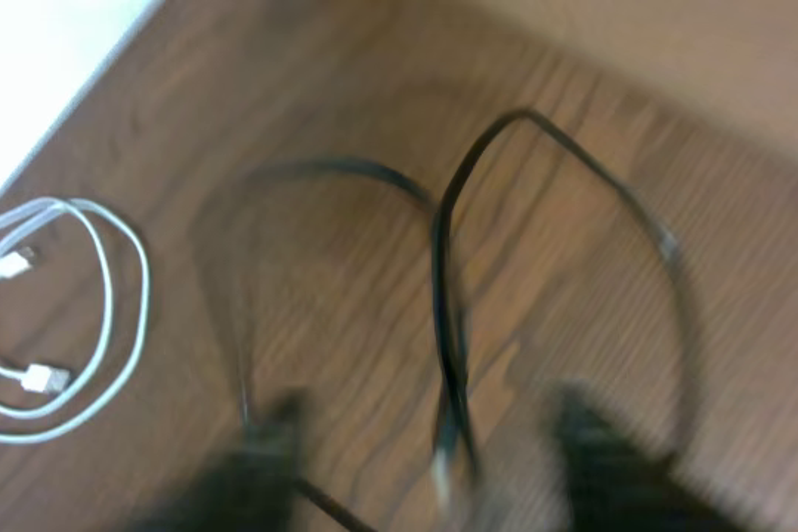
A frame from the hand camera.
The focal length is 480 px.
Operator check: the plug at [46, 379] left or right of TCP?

left

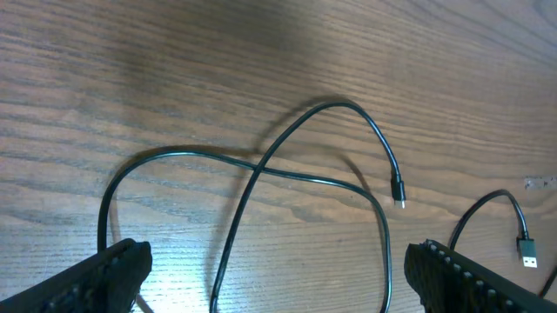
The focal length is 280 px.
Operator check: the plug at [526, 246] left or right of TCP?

right

